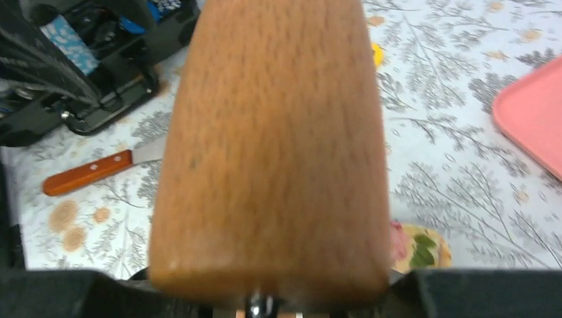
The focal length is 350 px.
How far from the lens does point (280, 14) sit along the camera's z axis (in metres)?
0.069

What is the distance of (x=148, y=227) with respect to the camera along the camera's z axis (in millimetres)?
367

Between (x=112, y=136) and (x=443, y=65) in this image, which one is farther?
(x=112, y=136)

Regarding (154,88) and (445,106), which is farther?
(154,88)

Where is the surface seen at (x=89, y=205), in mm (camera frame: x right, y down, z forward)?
(-226, 55, 402)

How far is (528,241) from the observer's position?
274 millimetres

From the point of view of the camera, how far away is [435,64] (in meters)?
0.387

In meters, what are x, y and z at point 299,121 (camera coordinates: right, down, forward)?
(0.003, -0.007, 0.061)

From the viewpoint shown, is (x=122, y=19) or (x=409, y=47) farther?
(x=122, y=19)

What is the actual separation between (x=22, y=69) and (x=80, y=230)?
0.210m

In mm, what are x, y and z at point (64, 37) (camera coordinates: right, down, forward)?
(-258, -145, 408)

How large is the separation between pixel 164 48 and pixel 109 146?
0.520ft

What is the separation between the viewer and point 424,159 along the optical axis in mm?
332

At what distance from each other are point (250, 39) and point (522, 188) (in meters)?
0.315

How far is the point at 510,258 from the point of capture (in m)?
0.272

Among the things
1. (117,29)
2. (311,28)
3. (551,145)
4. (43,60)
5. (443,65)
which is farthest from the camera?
(117,29)

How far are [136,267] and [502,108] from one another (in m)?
0.389

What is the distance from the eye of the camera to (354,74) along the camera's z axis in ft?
0.228

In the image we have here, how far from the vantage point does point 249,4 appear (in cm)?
7.0

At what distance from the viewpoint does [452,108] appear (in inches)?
13.89

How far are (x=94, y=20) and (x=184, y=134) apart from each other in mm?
550

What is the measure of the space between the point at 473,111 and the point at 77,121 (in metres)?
0.471

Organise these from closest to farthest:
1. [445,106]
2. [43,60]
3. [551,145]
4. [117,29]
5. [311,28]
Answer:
[311,28]
[43,60]
[551,145]
[445,106]
[117,29]
